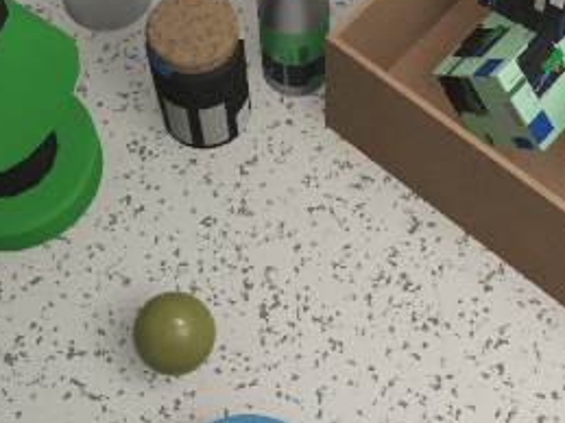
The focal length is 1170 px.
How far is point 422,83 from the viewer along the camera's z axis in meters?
0.914

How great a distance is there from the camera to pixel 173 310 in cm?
78.1

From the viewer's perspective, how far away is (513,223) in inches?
31.32

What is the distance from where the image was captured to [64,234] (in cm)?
87.0
